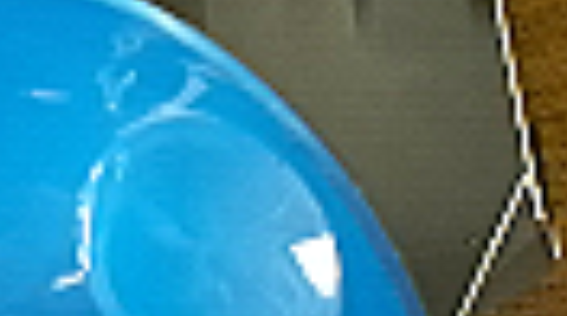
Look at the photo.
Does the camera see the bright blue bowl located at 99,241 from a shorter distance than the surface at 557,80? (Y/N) Y
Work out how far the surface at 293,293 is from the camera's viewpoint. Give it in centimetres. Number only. 16.3
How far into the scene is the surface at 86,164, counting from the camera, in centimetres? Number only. 18.0
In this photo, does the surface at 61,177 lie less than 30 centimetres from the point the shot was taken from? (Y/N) Y
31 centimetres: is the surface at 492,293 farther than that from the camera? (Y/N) Y
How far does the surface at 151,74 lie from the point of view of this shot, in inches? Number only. 5.7
